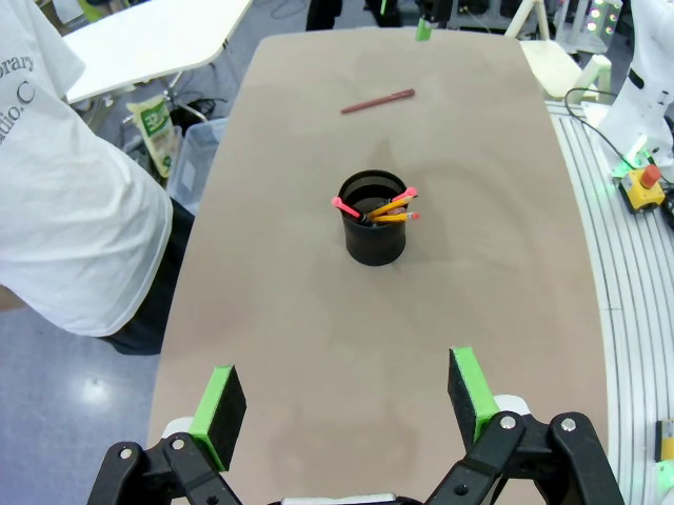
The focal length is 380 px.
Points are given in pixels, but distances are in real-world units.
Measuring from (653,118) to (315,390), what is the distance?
82.4 centimetres

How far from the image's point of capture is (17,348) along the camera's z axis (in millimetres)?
1584

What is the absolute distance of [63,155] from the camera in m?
0.45

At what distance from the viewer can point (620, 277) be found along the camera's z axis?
1.912 feet

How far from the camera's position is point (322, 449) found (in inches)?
16.22

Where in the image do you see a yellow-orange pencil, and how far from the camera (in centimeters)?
(392, 206), 41.5 centimeters

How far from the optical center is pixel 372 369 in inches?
17.64

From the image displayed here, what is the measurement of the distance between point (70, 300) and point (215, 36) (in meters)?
0.73

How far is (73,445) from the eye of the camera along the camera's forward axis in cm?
132.9

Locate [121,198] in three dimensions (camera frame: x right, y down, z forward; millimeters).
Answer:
(-359, -103, 557)

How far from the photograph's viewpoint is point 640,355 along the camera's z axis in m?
0.52

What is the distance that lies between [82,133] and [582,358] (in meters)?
0.81

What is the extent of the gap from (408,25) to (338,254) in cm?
233.2

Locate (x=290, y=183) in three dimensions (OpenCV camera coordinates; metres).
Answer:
(-0.076, -0.120, 0.586)

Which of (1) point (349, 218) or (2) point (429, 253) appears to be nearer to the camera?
(1) point (349, 218)

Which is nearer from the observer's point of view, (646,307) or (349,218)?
(349,218)

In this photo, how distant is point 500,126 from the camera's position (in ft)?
1.94

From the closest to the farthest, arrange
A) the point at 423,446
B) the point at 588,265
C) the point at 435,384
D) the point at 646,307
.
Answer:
the point at 423,446 < the point at 435,384 < the point at 588,265 < the point at 646,307
